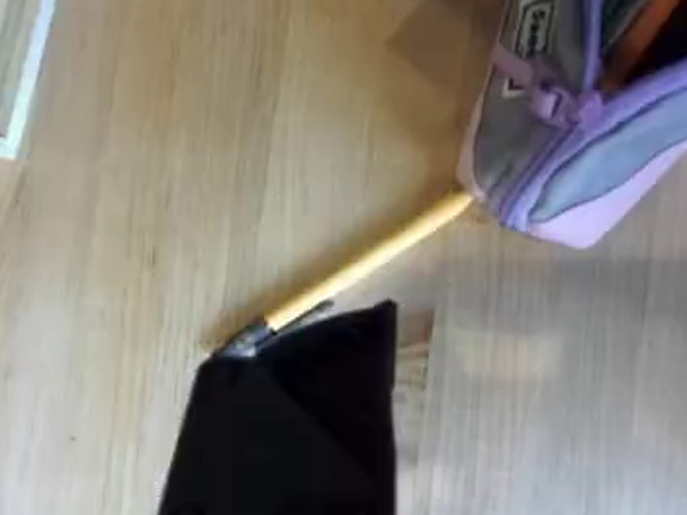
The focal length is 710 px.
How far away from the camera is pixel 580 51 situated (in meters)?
0.236

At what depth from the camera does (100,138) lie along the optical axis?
0.386 meters

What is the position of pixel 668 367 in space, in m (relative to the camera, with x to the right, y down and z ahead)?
(0.140, 0.047, 0.295)

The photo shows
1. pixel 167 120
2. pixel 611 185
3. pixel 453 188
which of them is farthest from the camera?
pixel 167 120

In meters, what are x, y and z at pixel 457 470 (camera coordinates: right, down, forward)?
(0.051, 0.097, 0.315)

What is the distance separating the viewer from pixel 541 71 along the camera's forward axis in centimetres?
24.8

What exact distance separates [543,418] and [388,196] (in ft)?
0.407

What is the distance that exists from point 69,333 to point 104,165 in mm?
89

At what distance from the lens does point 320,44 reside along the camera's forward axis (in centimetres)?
35.7

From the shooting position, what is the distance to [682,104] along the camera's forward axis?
9.47 inches

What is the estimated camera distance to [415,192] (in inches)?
13.17

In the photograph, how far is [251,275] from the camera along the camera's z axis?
0.354m

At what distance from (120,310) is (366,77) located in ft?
0.559

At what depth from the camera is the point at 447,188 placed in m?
0.331

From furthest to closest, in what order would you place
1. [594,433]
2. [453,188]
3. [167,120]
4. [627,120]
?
1. [167,120]
2. [453,188]
3. [594,433]
4. [627,120]

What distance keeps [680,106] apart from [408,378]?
0.532 ft

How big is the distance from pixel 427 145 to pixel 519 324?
0.307ft

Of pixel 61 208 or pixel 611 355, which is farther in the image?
pixel 61 208

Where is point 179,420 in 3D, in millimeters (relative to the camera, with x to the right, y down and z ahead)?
(-81, 81, 357)

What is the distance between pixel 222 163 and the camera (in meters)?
0.365

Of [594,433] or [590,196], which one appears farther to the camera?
[594,433]

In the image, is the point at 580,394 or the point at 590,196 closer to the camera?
the point at 590,196

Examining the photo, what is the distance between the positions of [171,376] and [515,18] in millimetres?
231
